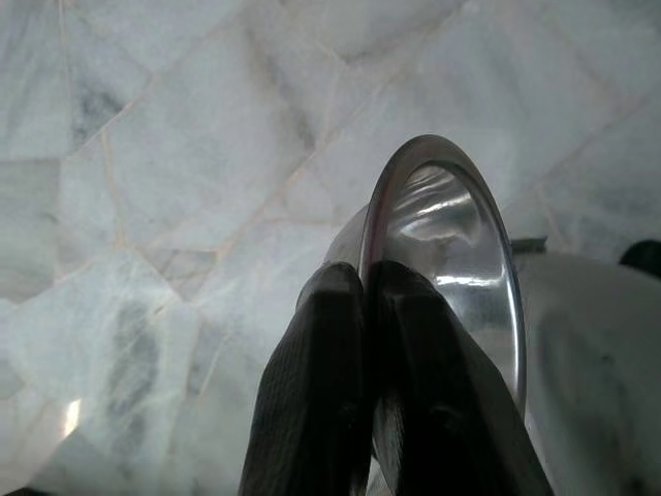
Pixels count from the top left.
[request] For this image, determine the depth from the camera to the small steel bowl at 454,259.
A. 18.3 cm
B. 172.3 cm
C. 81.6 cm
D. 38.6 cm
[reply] A
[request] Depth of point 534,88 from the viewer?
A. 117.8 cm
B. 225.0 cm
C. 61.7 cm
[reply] C
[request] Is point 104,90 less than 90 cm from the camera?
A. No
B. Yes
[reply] B
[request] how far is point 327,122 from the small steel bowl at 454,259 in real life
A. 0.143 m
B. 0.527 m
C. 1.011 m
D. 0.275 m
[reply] B
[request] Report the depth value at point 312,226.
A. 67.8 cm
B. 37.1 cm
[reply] A
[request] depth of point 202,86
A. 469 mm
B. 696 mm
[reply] B
